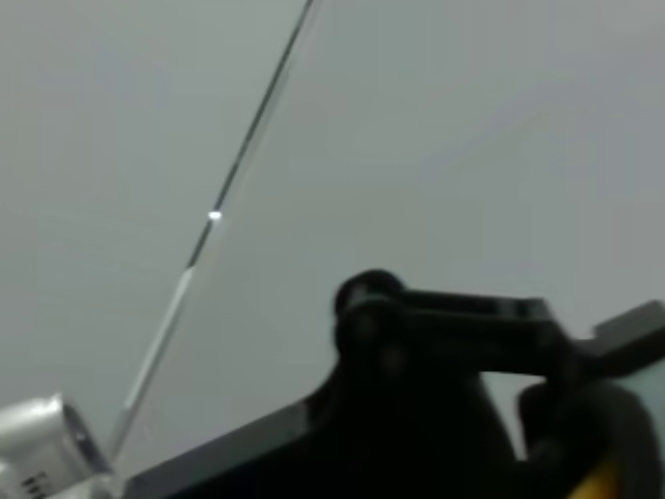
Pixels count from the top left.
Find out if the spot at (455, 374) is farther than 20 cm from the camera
yes
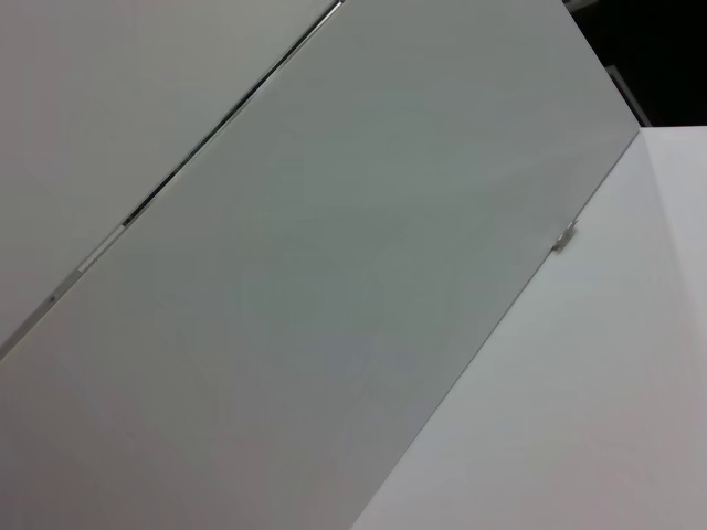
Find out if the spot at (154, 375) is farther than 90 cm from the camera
no
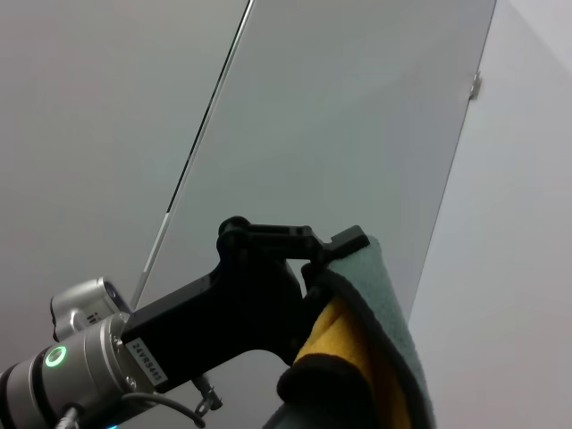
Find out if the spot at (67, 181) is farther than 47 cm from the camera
yes
